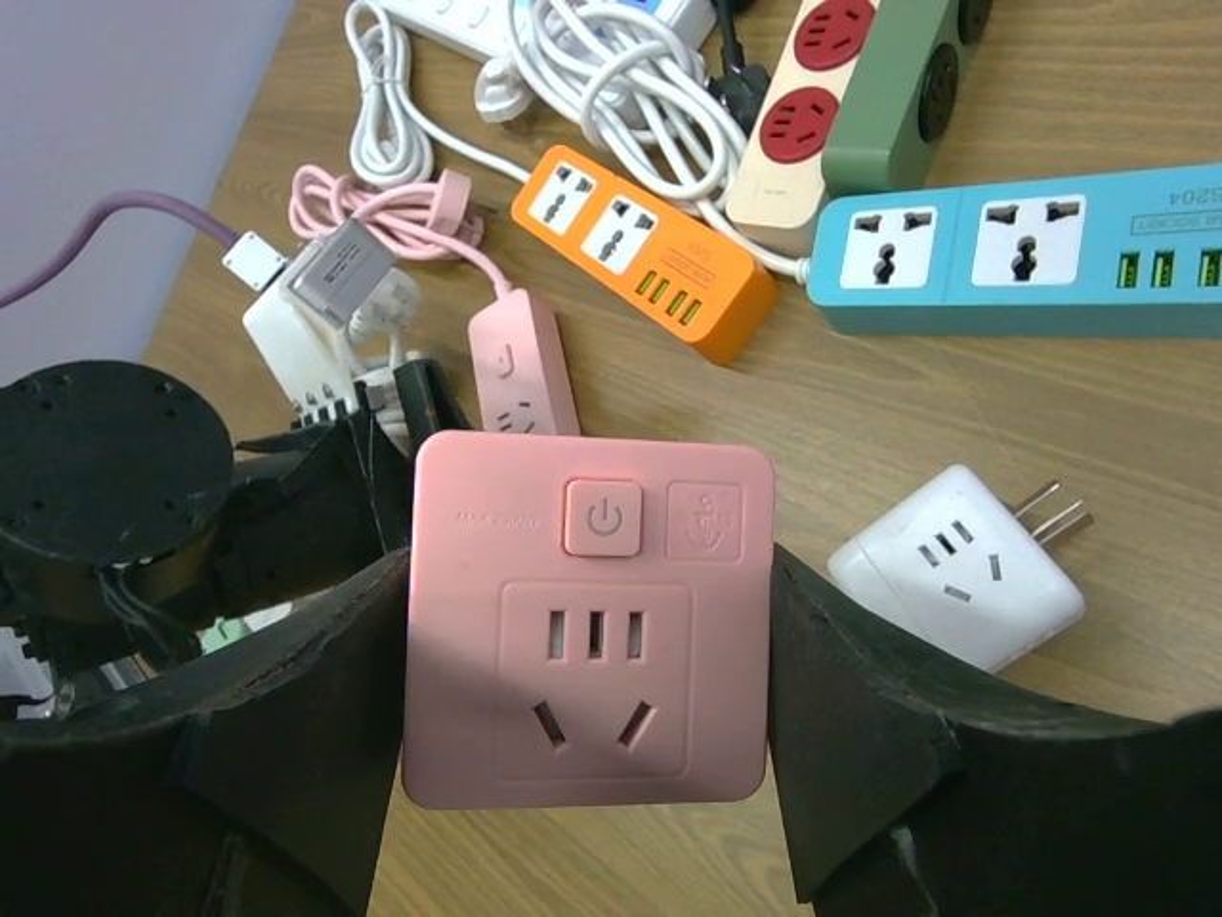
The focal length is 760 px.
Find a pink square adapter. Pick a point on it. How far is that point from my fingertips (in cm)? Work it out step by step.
Where the fingertips would meet: pixel (587, 561), depth ≈ 14.9 cm
Pink square adapter: pixel (592, 497), depth ≈ 11.9 cm
Forward = object depth - fingertip depth = 11.9 - 14.9 = -3.0 cm
Right of the fingertips ≈ 0.2 cm
Down from the fingertips ≈ -1.4 cm
Distance = √(forward² + right² + down²) = √((-3.0)² + 0.2² + (-1.4)²) = 3.3 cm
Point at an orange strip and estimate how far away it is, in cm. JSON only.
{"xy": [650, 249], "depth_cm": 36.2}
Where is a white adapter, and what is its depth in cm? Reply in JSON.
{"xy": [965, 564], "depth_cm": 23.3}
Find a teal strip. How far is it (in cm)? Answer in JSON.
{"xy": [1032, 239], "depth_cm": 27.0}
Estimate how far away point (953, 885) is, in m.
0.064
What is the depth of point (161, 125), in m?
0.701
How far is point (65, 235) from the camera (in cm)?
67.9
